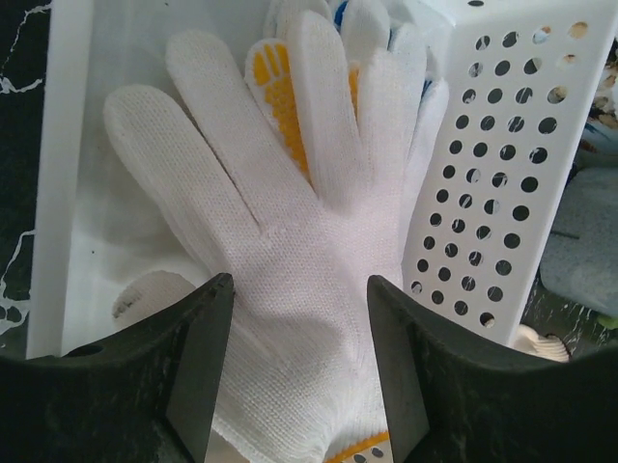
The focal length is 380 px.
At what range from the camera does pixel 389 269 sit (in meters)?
0.197

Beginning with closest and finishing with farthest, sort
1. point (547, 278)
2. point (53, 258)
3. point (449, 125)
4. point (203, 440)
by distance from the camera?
point (203, 440) < point (53, 258) < point (449, 125) < point (547, 278)

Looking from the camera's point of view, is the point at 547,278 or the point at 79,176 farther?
the point at 547,278

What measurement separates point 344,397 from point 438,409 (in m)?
0.116

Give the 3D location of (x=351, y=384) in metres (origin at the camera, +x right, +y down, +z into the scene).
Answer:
(0.024, 0.072, 0.181)

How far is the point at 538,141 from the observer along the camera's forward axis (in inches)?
7.65

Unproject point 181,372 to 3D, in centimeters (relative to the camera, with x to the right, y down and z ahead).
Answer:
(-2.8, 3.2, 8.6)

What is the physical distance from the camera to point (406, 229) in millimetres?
230

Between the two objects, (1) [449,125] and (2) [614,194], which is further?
(2) [614,194]

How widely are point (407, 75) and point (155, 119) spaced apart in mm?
126

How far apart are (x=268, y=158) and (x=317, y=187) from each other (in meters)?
0.025

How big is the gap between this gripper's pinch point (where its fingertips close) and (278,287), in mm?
11

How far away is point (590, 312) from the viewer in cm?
52.3

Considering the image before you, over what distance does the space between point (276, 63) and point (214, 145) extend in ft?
0.145

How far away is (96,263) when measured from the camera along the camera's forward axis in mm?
150

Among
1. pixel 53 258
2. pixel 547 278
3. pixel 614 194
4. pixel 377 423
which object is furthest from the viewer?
pixel 547 278

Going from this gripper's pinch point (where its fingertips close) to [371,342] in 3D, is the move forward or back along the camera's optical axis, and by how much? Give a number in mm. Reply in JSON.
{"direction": "forward", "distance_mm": 37}

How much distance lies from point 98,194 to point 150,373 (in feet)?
0.325

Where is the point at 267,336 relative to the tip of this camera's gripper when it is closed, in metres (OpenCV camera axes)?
(-0.013, 0.023, 0.008)

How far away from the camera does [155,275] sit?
145 millimetres

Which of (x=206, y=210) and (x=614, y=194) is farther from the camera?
(x=614, y=194)

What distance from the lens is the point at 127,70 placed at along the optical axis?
5.48 inches

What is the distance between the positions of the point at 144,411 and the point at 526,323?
0.444m

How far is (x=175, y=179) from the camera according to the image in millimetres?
136

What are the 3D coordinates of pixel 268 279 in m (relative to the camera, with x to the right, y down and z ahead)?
(-0.013, 0.018, 0.154)

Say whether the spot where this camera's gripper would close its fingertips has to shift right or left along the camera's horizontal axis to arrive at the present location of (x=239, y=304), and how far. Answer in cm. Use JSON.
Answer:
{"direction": "left", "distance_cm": 2.4}

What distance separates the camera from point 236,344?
15.1cm
